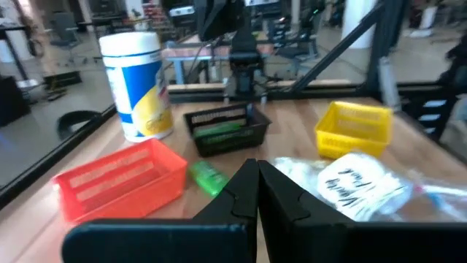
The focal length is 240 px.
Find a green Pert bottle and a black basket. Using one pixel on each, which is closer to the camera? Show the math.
Green Pert bottle: at (211, 180), depth ≈ 35.5 cm
Black basket: at (221, 142), depth ≈ 44.5 cm
Depths: 35.5 < 44.5
Answer: green Pert bottle
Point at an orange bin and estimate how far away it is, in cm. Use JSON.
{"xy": [120, 186], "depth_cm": 38.4}
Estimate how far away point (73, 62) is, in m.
4.43
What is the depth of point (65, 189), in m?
0.33
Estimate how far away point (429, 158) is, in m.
0.41
